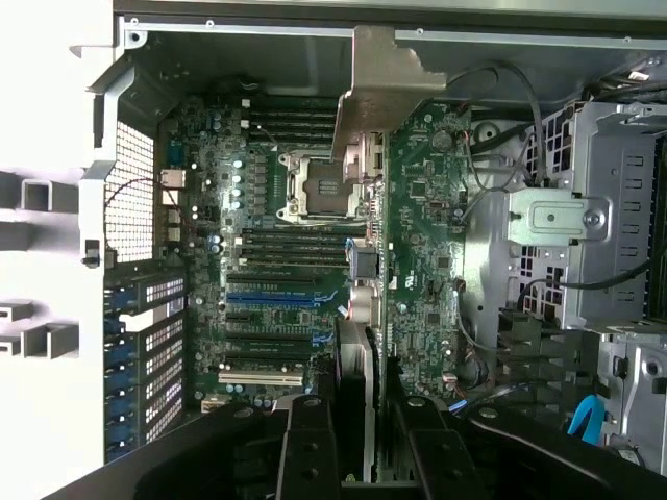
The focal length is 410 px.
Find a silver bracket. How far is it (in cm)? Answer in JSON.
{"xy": [545, 218], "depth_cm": 34.1}
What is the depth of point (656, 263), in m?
0.34
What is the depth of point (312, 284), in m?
0.42
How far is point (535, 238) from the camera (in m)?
0.34
